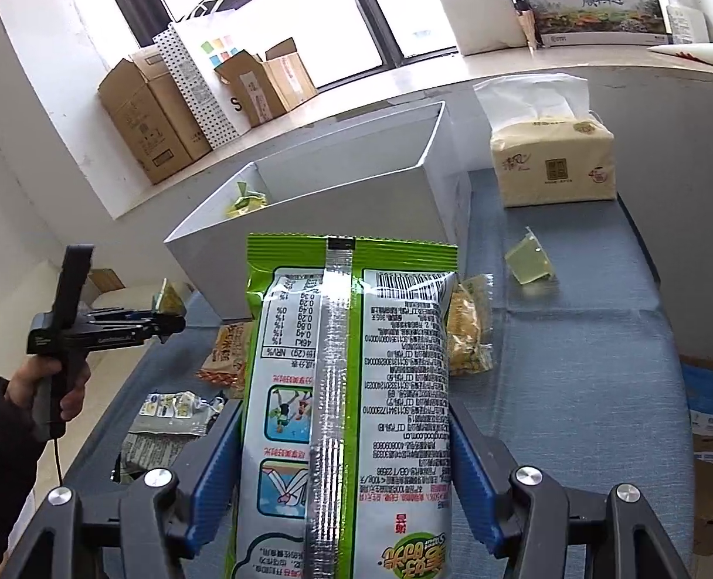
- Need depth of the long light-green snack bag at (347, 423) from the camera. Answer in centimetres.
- 9.8 centimetres.
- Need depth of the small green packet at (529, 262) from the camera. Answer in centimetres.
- 26.1 centimetres.
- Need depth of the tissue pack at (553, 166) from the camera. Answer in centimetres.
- 31.3 centimetres.
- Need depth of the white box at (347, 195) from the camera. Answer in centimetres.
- 25.3 centimetres.
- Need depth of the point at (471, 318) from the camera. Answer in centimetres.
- 24.8 centimetres.
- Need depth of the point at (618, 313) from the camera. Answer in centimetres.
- 21.3 centimetres.
